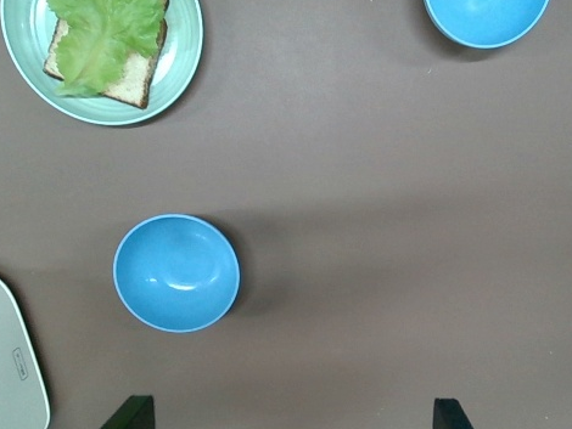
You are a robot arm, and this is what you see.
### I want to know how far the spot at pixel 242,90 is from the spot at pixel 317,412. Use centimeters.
41.2cm

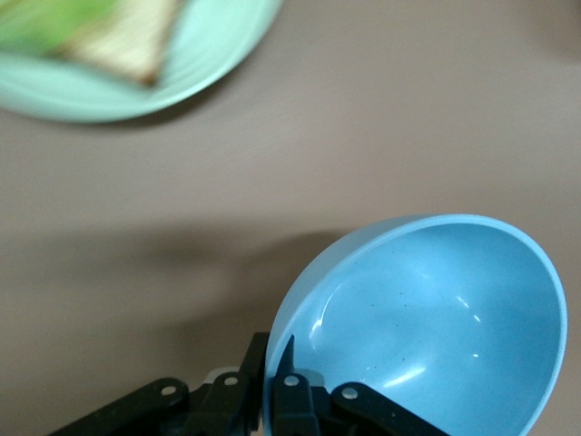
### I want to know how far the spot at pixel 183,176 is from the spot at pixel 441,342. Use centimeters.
16.8cm

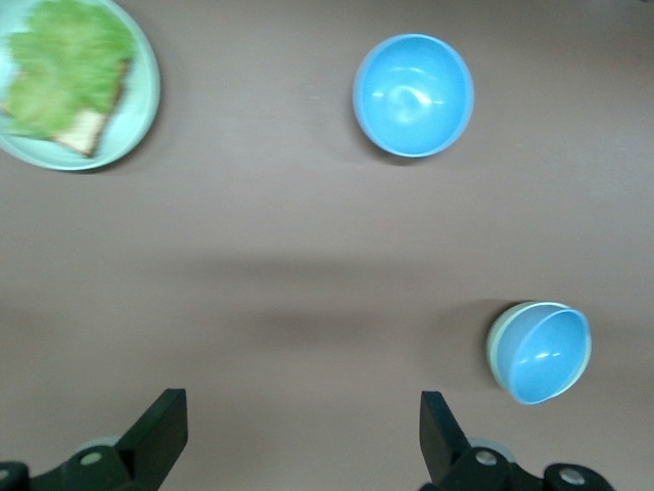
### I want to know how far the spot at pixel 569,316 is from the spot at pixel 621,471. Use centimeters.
31.5cm

